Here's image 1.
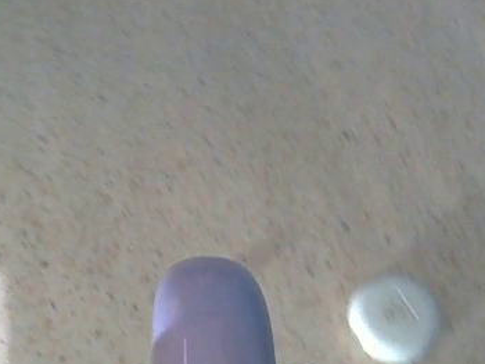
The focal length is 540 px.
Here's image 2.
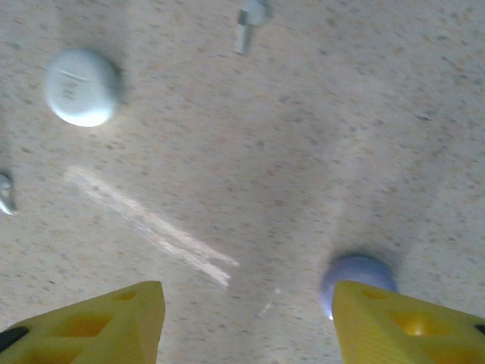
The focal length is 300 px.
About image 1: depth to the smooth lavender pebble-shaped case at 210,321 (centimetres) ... 8.5
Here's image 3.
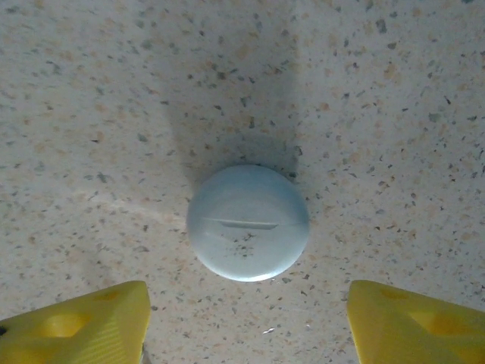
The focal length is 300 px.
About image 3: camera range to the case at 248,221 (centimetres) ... 11.0
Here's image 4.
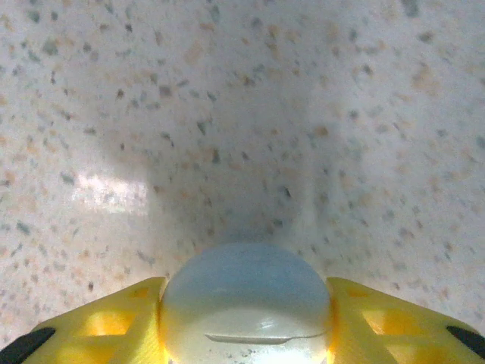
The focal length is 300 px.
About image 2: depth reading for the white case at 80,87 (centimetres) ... 18.8
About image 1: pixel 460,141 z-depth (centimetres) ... 38.4
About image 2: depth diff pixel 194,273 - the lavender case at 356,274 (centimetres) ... 3.8
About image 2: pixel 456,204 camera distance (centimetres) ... 18.7
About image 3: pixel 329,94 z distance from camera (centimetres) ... 11.2
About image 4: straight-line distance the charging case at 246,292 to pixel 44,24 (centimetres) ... 7.9
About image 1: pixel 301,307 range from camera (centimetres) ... 32.2
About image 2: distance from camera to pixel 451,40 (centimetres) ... 17.0
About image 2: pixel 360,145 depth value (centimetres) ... 18.9
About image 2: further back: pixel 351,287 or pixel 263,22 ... pixel 263,22
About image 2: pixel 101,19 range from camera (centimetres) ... 19.8
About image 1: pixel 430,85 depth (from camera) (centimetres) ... 41.0
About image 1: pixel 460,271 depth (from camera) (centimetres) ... 33.5
